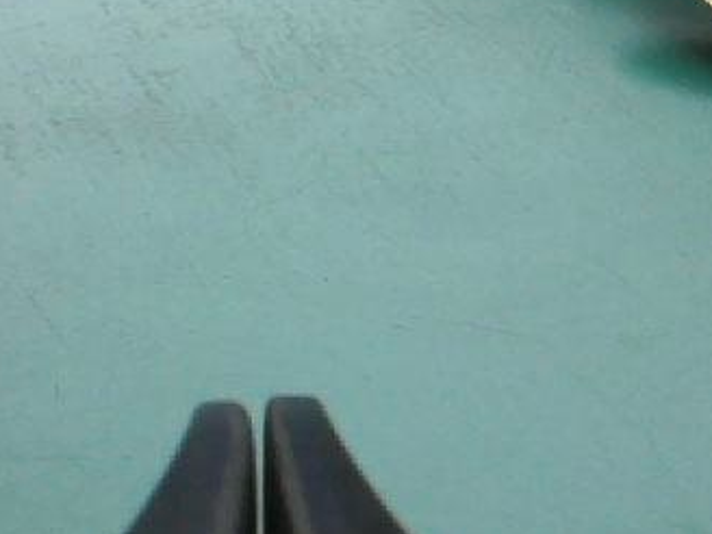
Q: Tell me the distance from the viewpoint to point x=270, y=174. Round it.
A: About 0.41 m.
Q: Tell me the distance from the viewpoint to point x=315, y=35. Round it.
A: About 0.48 m.
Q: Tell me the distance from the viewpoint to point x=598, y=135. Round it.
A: About 0.44 m.
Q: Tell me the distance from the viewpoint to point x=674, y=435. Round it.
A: About 0.34 m.
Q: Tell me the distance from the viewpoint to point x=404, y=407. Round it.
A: About 0.34 m.
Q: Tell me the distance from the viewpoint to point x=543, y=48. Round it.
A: About 0.48 m.
